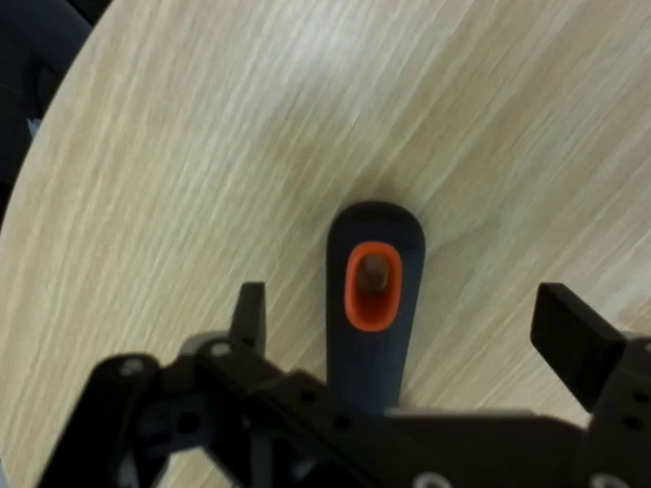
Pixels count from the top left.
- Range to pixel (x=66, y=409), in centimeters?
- 27.8 cm
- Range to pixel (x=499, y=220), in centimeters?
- 19.7 cm
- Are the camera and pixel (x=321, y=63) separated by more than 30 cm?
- no
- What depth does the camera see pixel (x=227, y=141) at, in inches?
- 7.6 in
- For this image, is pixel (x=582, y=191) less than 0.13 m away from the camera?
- no
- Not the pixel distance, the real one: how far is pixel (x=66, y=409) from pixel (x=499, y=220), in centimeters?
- 25.3 cm
